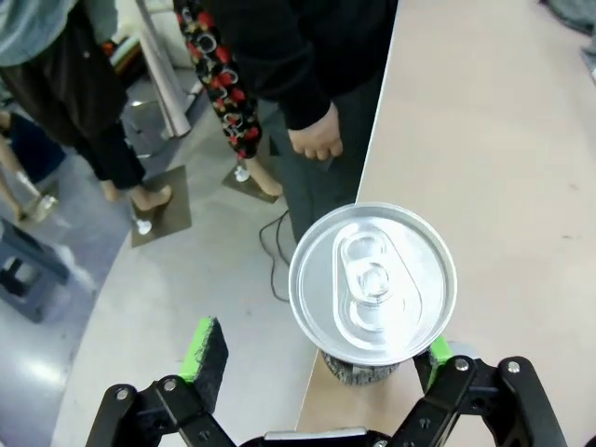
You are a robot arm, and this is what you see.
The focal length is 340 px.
- depth at pixel (240, 424) (cm): 93.2
- the can at (372, 284)/pixel (418, 202) closer to camera: can at (372, 284)
- pixel (181, 252) vs pixel (508, 149) closest: pixel (508, 149)
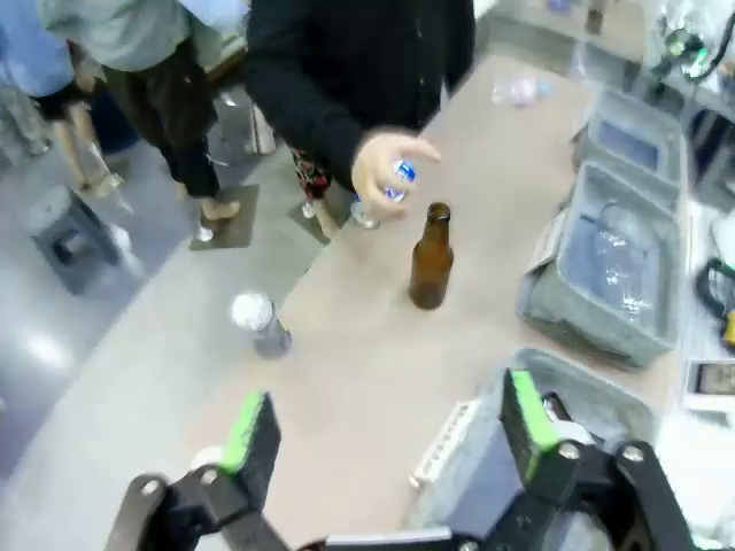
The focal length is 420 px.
- depth at pixel (532, 88) (cm): 85.6
- pixel (71, 274)/the silver-topped can at (262, 326) closer to camera: silver-topped can at (262, 326)
- the table at (368, 367) vs pixel (283, 229) closest: table at (368, 367)
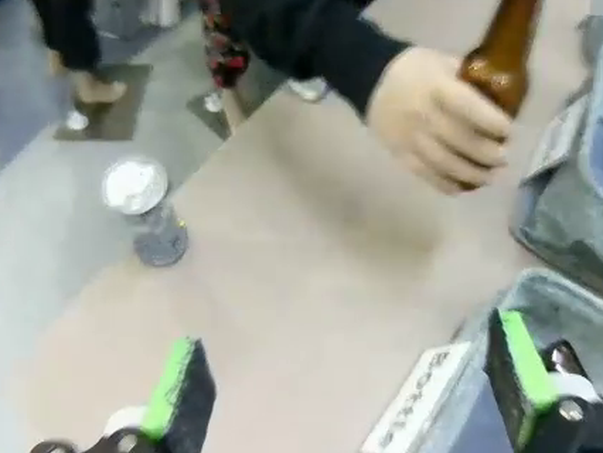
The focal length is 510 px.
- depth at the silver-topped can at (138, 210) (cm): 37.7
- pixel (540, 264)/pixel (326, 390) closer to camera: pixel (326, 390)
- pixel (164, 211) vs pixel (282, 91) closest: pixel (164, 211)
